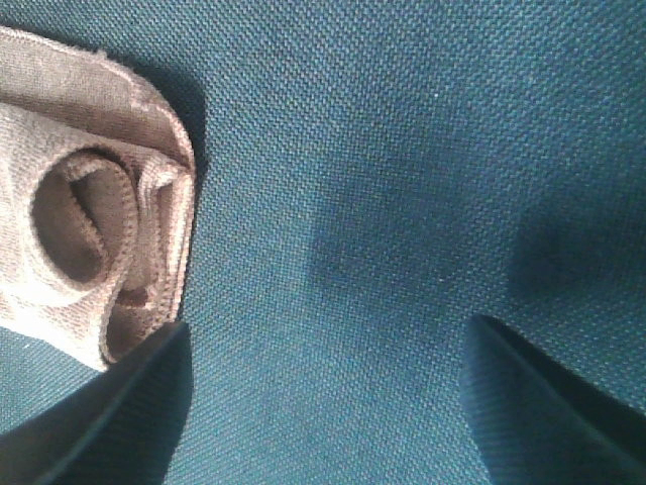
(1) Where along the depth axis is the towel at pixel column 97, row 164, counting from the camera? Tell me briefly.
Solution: Close to 140 millimetres.
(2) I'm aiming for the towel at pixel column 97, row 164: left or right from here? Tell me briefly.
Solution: Going by the photo, left.
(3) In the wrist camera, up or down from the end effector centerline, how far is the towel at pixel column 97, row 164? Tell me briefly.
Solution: That's 38 millimetres up, gripper frame.
